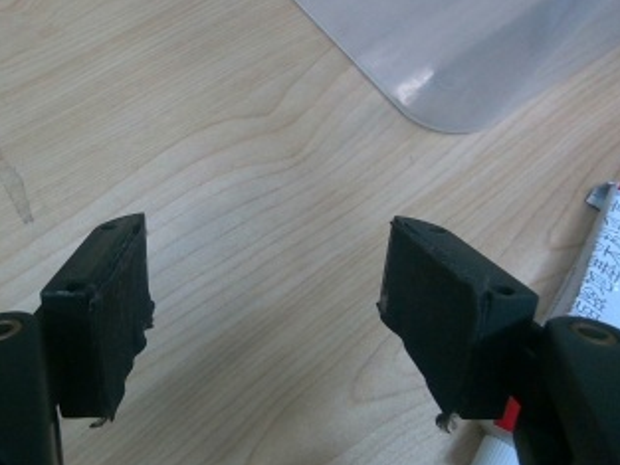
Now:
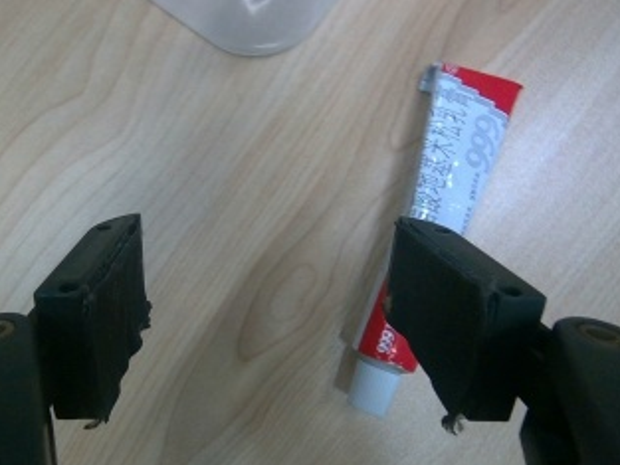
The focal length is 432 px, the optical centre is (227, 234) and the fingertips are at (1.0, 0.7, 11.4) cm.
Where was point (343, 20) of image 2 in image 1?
[522, 125]
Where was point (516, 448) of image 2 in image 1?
out of view
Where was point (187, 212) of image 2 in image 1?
[337, 241]
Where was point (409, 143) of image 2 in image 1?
[568, 245]
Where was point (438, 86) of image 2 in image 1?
[614, 200]
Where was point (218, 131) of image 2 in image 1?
[385, 181]
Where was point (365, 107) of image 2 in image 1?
[530, 202]
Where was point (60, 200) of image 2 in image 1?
[218, 195]
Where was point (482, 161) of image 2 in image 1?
out of view
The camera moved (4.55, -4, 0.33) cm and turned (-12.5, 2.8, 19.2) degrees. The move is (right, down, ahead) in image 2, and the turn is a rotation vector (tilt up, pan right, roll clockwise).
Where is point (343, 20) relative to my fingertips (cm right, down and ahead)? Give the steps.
In image 1: (522, 125)
Lens distortion: small
Corrected for the turn = (522, 125) rotated by (12.5, -2.8, -19.2) degrees = (450, -75)
Shift in x = 450 − 343 = 107 px
Pixels from centre = 450 − 227 = 223 px
Depth = (focal length × move right − pixels from centre × move ahead) / shift = (432 × 4.55 − 223 × 0.33) / 107 = (1965.6 − 73.59) / 107 = 1892.01 / 107 = 17.7 cm
Right of the camera = (x − centre x) × depth / focal length = (343 − 227) × 17.7 / 432 = 4.8 cm
Down from the camera = (y − centre y) × depth / focal length = (20 − 234) × 17.7 / 432 = -8.8 cm
Offset = (right, down, depth) − fingertips = (4.8, -8.8, 17.7) − (1.0, 0.7, 11.4) = (3.8, -9.5, 6.3) cm
If I closed now, would that point be between the fingertips? no
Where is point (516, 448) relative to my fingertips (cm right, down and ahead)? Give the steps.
In image 1: out of view, so can't triangulate
Depth by eye ≈ 15.2 cm
Right of the camera = (x − centre x) × depth / focal length = (516 − 227) × 15.2 / 432 = 10.2 cm
Down from the camera = (y − centre y) × depth / focal length = (448 − 234) × 15.2 / 432 = 7.5 cm
Offset = (right, down, depth) − fingertips = (10.2, 7.5, 15.2) − (1.0, 0.7, 11.4) = (9.2, 6.8, 3.8) cm
If I closed now, would that point be between the fingertips? no
